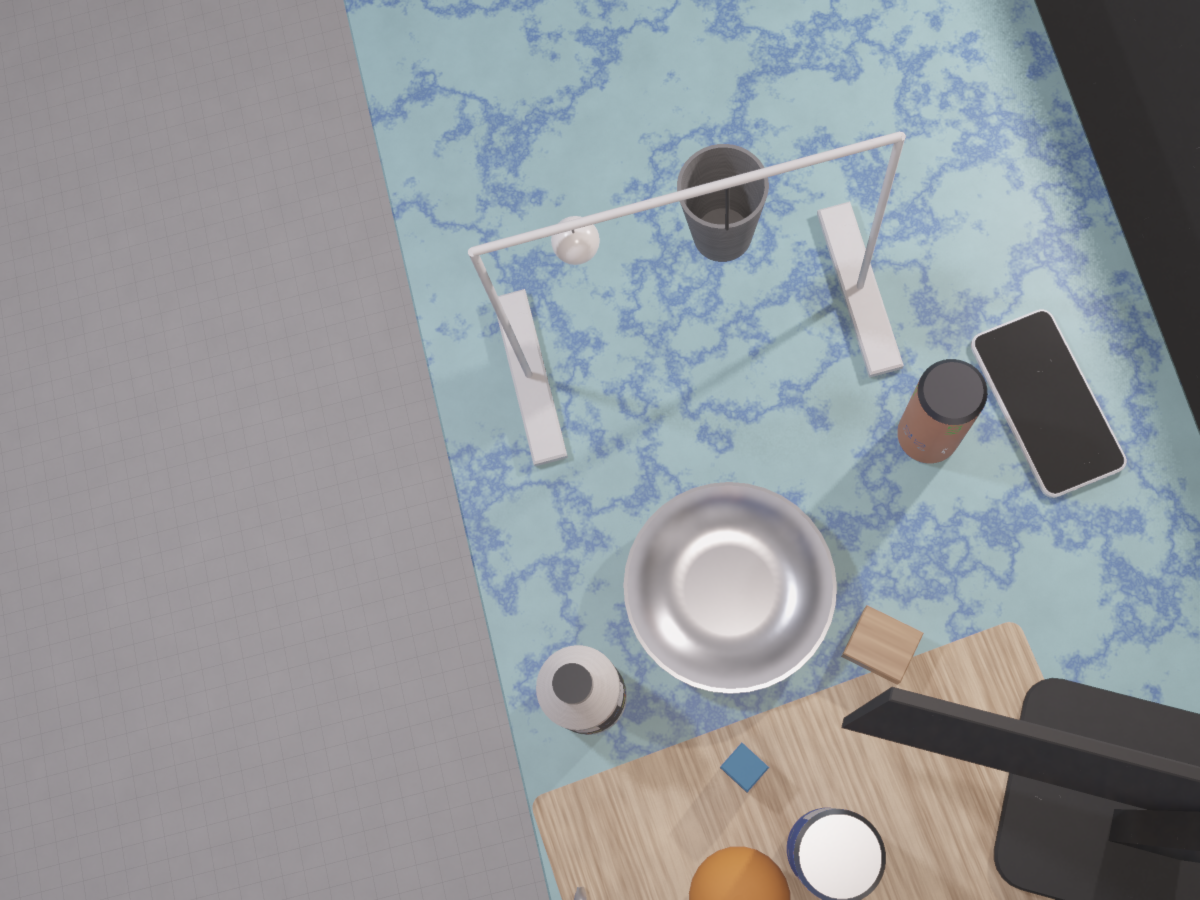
In terms of depth, which comes first from the camera: the ball @ x=576, y=244 or the block @ x=882, y=644? Answer in a sentence.

Out of the ball @ x=576, y=244 and the block @ x=882, y=644, closest to the camera is the ball.

So which is further, the point at x=452, y=606 or the point at x=568, y=665? Answer in a sentence.

Of the two, the point at x=452, y=606 and the point at x=568, y=665, the farther is the point at x=452, y=606.

How much distance lies between the ball @ x=576, y=244 and the bottle @ x=581, y=690, point to point? Answer in a sentence.

As the crow flies, the ball @ x=576, y=244 to the bottle @ x=581, y=690 is 12.9 in.

What's the distance from my viewpoint to the bottle @ x=581, y=690? Answer in a sentence.

The range from the camera to the bottle @ x=581, y=690 is 40.2 in.

